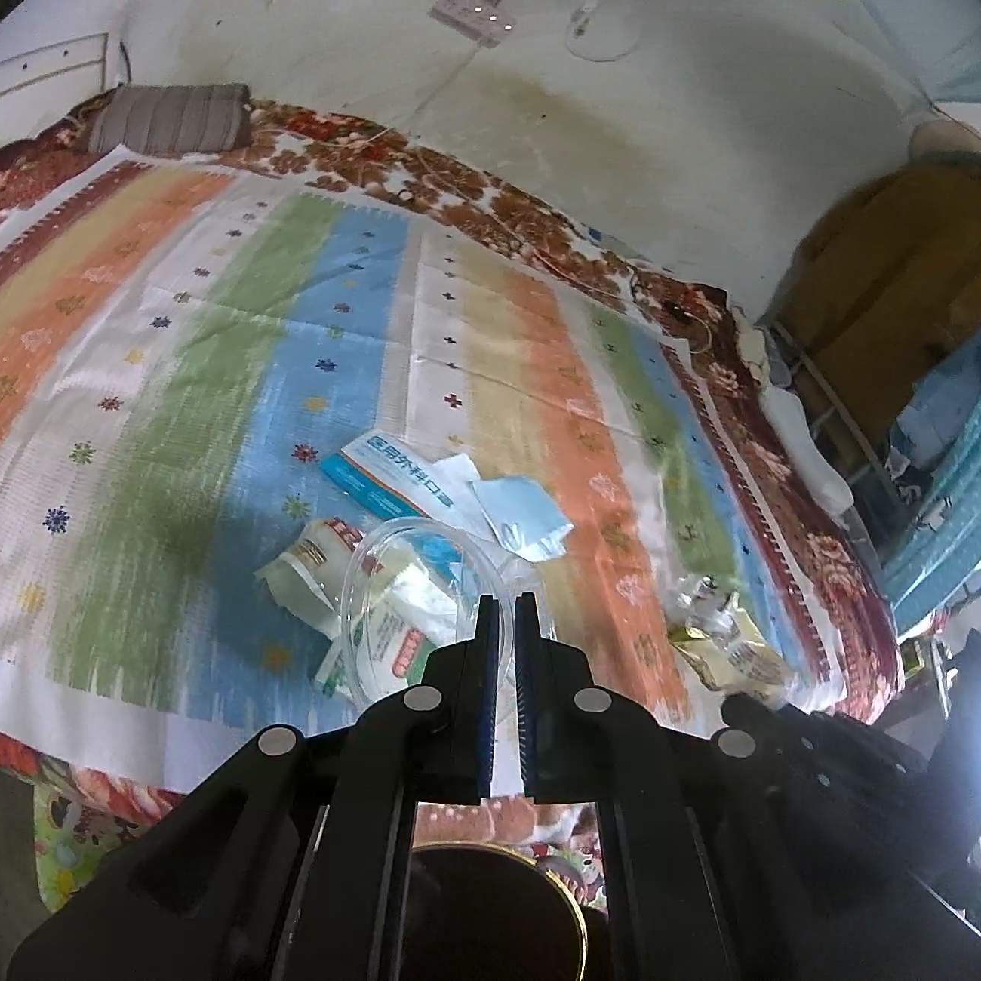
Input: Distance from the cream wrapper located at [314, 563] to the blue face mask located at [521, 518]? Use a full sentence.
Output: The direct distance between the blue face mask located at [521, 518] and the cream wrapper located at [314, 563] works out to 22.1 cm.
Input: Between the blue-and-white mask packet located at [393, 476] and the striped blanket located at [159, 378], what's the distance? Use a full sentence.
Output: The estimated distance from the striped blanket located at [159, 378] to the blue-and-white mask packet located at [393, 476] is 24.2 cm.
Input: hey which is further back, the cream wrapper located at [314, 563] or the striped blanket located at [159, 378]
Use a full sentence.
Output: When the cream wrapper located at [314, 563] and the striped blanket located at [159, 378] are compared by camera distance, the farther is the striped blanket.
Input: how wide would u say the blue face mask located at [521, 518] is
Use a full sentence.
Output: The blue face mask located at [521, 518] is approximately 9.6 cm in width.
